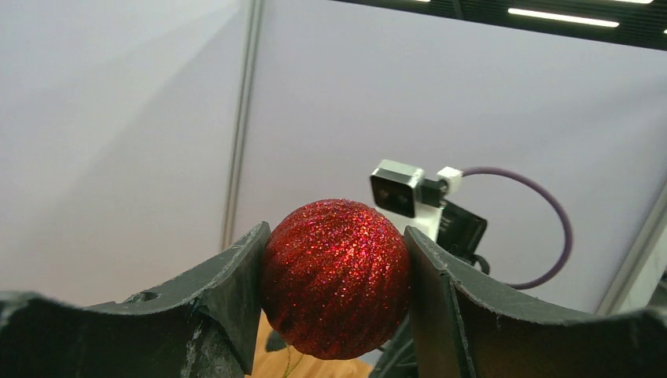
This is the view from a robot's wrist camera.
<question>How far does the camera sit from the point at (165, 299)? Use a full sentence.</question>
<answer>Along the camera's viewing axis, the point at (165, 299) is 7.0 cm out.</answer>
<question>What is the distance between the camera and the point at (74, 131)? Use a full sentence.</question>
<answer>The point at (74, 131) has a depth from the camera of 61.1 cm.</answer>
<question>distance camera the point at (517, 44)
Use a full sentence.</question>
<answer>From the viewpoint of this photo, the point at (517, 44) is 68.7 cm away.</answer>
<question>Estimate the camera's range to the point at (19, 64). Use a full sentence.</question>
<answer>The point at (19, 64) is at a depth of 51.4 cm.</answer>
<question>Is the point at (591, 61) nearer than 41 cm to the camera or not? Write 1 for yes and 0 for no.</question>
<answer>0</answer>
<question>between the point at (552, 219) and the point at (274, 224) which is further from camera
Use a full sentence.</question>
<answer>Of the point at (552, 219) and the point at (274, 224), the one farther from the camera is the point at (274, 224).</answer>
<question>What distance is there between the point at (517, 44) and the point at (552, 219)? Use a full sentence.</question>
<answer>The direct distance between the point at (517, 44) and the point at (552, 219) works out to 37.8 cm.</answer>
